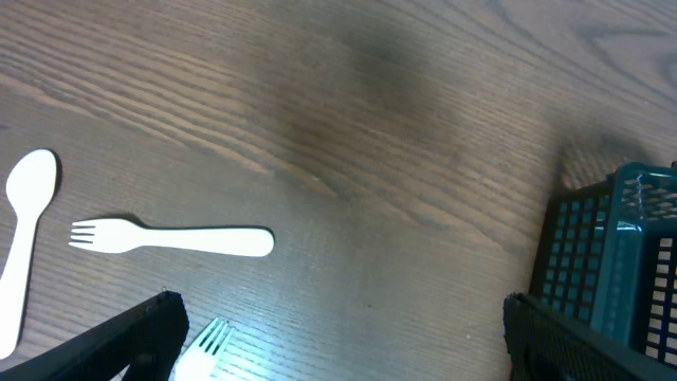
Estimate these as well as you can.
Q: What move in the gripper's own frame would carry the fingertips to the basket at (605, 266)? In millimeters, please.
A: Shift 188 mm right, 81 mm down and 123 mm forward.
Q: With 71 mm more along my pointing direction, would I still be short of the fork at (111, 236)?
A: Yes
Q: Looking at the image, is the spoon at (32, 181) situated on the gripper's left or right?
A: Looks like left.
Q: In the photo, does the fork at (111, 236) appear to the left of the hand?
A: Yes
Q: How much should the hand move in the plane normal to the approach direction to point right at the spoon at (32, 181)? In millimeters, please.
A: Aligning the claw with the spoon at (32, 181) in the gripper's frame takes 248 mm left and 41 mm down.
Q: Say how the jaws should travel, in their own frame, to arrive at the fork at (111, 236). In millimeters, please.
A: The TCP reaches the fork at (111, 236) after a tool-frame translation of 184 mm left, 81 mm down and 159 mm forward.
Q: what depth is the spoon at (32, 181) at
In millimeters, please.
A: 274 mm, roughly.
